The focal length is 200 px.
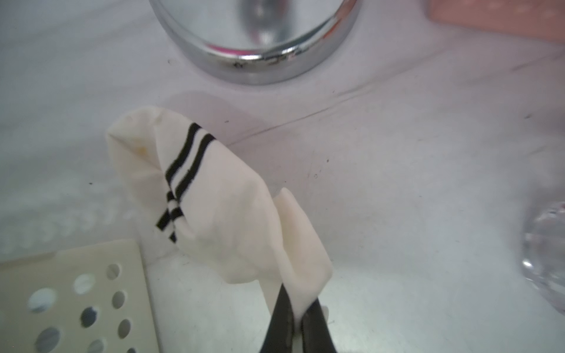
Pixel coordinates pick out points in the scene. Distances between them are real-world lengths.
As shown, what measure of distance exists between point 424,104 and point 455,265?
0.318ft

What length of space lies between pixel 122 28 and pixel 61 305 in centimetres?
16.0

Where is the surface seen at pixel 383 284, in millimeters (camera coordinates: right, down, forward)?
(57, 62, 124)

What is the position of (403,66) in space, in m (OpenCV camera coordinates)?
(0.073, -0.068, 0.131)

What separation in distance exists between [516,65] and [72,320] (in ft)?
0.899

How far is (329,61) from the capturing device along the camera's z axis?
0.132m

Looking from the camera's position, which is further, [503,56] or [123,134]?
[503,56]

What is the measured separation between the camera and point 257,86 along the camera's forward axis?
13.3 cm

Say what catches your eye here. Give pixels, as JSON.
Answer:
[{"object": "crumpled white sock", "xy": [220, 199]}]

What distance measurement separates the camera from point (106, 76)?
0.450 feet

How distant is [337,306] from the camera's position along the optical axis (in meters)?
0.124

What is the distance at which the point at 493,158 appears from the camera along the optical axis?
12.6cm

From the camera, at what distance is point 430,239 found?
0.408 feet

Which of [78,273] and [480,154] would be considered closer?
[78,273]

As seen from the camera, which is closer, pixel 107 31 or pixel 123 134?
pixel 123 134

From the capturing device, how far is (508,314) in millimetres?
120

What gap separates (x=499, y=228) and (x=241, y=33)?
0.628ft

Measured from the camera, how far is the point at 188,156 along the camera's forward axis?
0.097 meters
